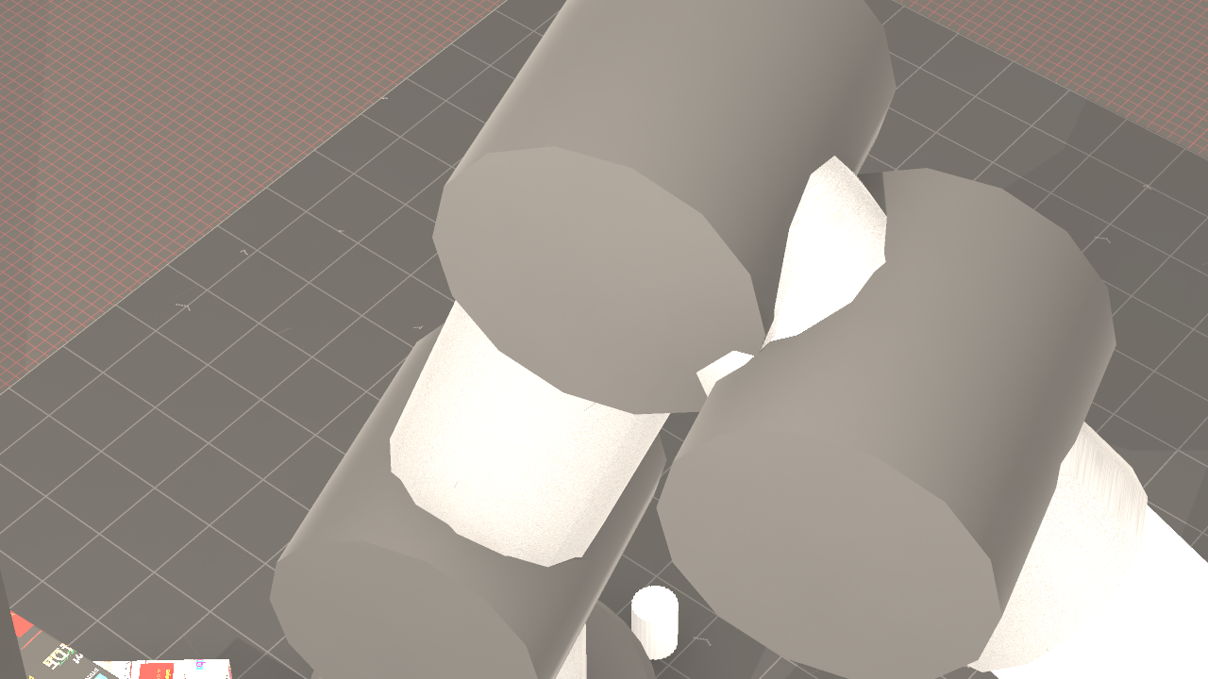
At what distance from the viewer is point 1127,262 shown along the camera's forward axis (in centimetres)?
133.0

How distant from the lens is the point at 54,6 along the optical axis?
8.949 ft

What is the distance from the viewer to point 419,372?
41.26 inches

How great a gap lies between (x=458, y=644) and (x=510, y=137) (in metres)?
0.237

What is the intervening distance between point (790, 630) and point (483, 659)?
0.554ft

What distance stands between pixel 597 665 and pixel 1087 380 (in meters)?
0.323

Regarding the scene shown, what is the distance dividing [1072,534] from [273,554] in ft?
1.484

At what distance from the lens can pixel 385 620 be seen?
101.2 centimetres

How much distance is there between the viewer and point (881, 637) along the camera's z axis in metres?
0.851

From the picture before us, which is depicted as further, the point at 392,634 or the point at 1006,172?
the point at 1006,172

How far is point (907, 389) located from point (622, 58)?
0.403 feet

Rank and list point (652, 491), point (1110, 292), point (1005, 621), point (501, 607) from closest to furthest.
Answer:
point (1005, 621) < point (501, 607) < point (652, 491) < point (1110, 292)

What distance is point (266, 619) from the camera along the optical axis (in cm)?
119.7

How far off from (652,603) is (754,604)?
30.9cm

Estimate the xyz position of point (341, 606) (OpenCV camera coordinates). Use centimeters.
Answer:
(-8.9, 9.1, 101.7)

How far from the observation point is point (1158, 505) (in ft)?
4.052

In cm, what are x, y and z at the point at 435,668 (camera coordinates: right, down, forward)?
(-5.7, 11.2, 102.0)

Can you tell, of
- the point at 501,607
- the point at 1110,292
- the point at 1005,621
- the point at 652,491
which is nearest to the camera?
the point at 1005,621

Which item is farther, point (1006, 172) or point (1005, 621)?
point (1006, 172)

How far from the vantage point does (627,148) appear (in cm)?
81.4

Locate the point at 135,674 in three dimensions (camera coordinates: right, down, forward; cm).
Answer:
(-17.8, 12.8, 114.4)

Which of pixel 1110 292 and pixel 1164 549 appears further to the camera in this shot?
pixel 1110 292

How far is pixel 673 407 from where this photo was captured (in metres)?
0.873
